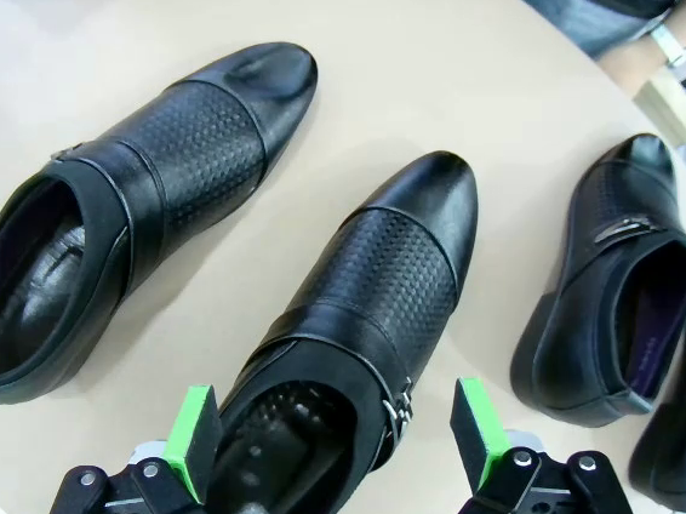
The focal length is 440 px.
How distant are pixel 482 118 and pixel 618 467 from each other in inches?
12.08

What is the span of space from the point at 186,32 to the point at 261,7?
5.9 centimetres

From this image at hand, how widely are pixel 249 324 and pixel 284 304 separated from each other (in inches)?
0.95

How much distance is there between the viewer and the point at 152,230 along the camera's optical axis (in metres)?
0.188

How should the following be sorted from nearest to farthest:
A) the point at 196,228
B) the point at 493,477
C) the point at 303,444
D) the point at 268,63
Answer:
the point at 493,477 → the point at 303,444 → the point at 196,228 → the point at 268,63

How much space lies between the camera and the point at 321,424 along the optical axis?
0.173m

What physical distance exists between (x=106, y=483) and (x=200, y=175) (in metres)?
0.159

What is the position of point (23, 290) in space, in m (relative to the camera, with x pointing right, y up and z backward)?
(-0.152, -0.015, -0.171)

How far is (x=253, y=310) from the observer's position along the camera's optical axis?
258 millimetres

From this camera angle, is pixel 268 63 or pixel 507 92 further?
pixel 507 92

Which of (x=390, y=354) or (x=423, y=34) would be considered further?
(x=423, y=34)

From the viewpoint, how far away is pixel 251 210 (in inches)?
10.51

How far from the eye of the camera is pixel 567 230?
300 mm

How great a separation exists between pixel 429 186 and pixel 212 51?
7.03 inches

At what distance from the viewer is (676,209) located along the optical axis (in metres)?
0.284

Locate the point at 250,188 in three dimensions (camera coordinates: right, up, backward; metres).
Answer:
(-0.053, 0.039, -0.247)

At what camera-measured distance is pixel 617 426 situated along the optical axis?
0.961ft

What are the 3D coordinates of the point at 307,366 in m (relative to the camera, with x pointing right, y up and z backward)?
(-0.014, -0.044, -0.172)

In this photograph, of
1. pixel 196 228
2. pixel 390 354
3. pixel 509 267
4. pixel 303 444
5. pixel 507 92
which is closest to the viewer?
pixel 303 444

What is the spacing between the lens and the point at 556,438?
0.281m

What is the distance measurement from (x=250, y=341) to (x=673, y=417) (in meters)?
0.350

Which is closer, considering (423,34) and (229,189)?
(229,189)

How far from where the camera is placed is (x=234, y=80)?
23.7 centimetres
